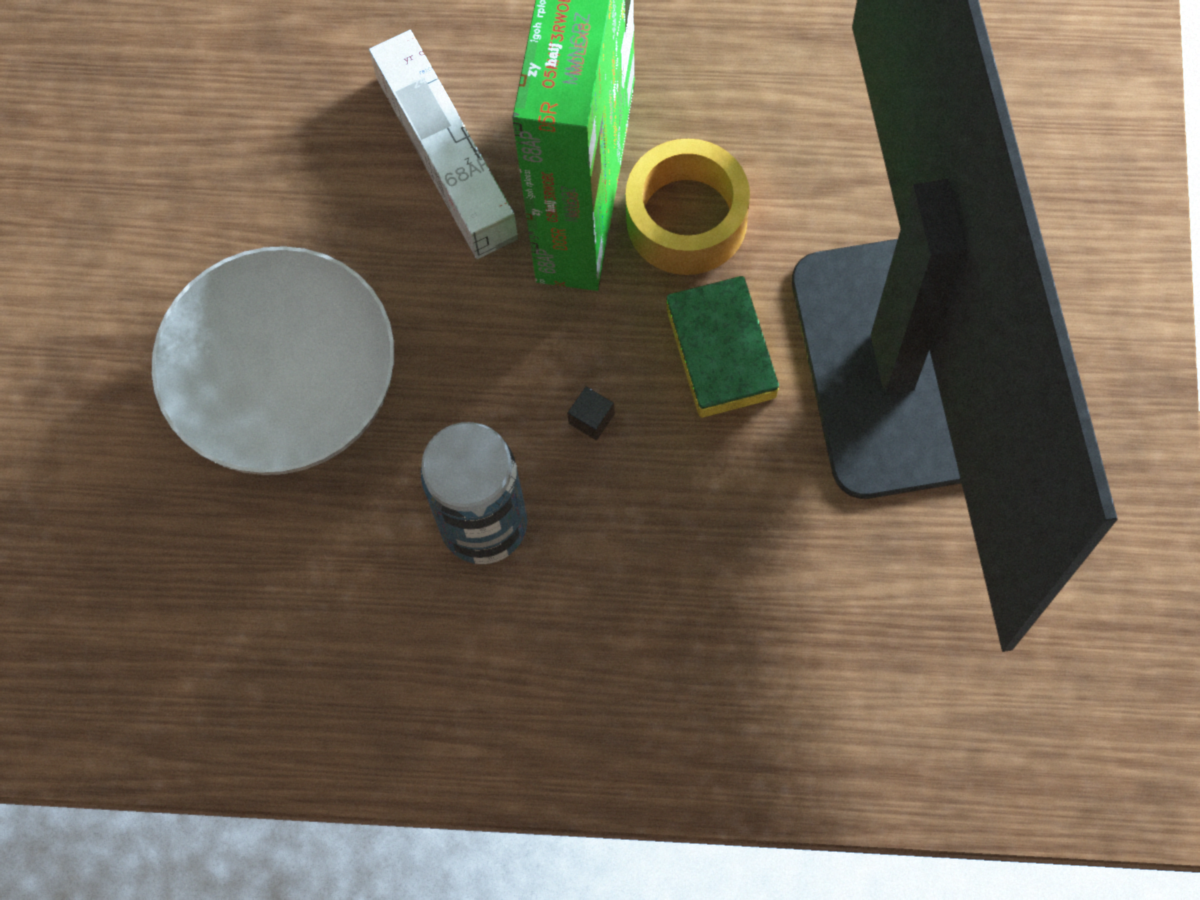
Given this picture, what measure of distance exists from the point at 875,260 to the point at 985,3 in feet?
0.91

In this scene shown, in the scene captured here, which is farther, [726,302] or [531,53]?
[726,302]

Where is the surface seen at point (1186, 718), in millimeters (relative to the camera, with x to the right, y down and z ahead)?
(455, 208, 1451)

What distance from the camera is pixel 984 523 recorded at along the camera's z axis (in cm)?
136.7

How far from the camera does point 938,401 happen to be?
5.023 feet

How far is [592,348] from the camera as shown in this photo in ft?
5.13

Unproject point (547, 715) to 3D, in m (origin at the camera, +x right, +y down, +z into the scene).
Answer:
(-0.041, 0.208, 1.465)

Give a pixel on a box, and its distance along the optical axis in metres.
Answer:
(573, 132), 1.324 metres

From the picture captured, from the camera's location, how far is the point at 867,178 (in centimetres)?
161.0

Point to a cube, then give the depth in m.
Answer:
[591, 413], 1.517 m

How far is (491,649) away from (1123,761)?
19.59 inches

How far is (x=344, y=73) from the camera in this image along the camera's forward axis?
5.438ft

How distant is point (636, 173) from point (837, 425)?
0.884 ft

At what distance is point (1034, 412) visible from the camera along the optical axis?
1178 millimetres

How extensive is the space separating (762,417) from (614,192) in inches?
9.27

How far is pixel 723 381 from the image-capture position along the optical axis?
1.52 metres

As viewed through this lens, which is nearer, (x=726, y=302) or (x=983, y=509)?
(x=983, y=509)

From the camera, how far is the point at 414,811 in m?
1.44
